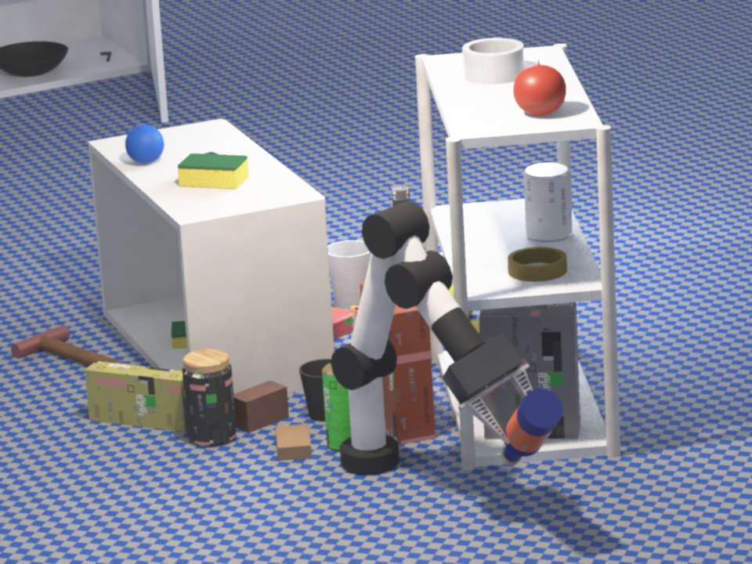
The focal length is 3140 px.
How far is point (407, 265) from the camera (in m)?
4.634
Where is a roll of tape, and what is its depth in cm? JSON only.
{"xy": [540, 271], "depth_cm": 480.2}
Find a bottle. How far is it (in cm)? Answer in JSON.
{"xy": [531, 424], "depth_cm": 449.7}
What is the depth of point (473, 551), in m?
4.558
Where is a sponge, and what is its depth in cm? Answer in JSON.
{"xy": [213, 171], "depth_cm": 515.0}
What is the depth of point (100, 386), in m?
5.068
